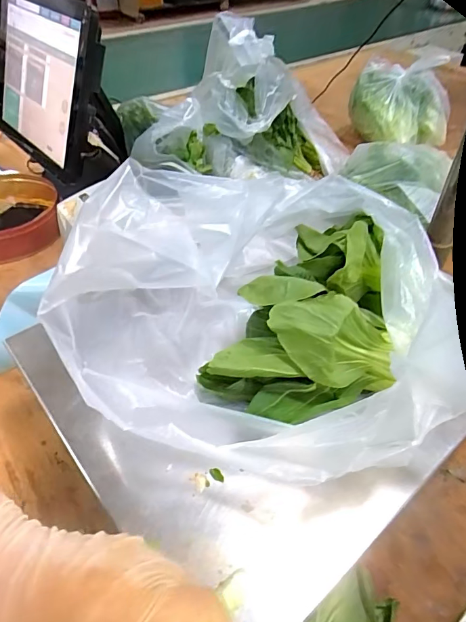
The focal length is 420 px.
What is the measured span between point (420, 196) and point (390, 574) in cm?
59.2

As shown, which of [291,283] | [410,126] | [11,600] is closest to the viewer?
[11,600]

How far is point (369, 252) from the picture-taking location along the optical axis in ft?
1.579

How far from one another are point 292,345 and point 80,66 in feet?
2.158

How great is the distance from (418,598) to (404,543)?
0.166 ft

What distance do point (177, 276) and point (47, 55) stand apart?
67.1 centimetres

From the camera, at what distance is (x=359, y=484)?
365mm

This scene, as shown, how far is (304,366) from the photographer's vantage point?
38.3 centimetres

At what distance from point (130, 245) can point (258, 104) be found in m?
0.594

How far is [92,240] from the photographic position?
1.253ft

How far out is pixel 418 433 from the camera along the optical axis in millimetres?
310

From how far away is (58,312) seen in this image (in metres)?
0.398

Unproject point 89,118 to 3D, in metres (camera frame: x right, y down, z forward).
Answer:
(-0.266, -0.354, 0.792)

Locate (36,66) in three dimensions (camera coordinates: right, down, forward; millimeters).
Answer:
(-383, -475, 836)

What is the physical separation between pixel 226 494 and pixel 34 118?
0.864 m

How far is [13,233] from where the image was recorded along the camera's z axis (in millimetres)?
816

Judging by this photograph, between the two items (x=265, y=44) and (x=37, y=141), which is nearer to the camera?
(x=37, y=141)

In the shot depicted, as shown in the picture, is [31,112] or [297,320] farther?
[31,112]

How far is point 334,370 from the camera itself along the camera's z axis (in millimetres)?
381

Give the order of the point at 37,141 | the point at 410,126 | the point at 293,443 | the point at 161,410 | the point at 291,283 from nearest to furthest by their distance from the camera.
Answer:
the point at 293,443
the point at 161,410
the point at 291,283
the point at 37,141
the point at 410,126

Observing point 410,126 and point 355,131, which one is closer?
point 410,126

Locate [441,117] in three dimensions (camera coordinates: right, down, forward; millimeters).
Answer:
(515, -476, 1060)

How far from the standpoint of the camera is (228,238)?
42.5cm
